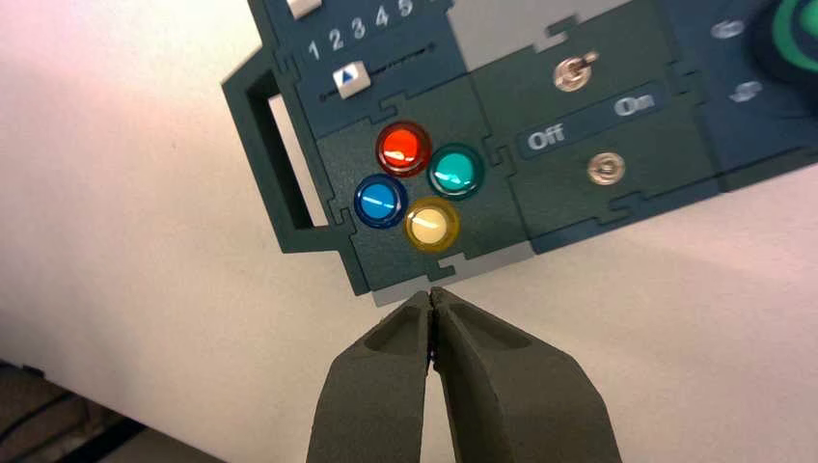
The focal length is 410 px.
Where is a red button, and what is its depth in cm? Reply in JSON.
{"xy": [402, 147], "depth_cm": 23.2}
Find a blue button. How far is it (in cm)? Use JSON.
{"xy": [379, 202], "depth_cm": 23.7}
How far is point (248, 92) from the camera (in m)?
0.26
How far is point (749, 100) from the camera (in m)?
0.20
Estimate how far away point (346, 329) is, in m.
0.35
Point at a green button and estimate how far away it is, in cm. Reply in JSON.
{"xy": [455, 171], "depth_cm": 22.7}
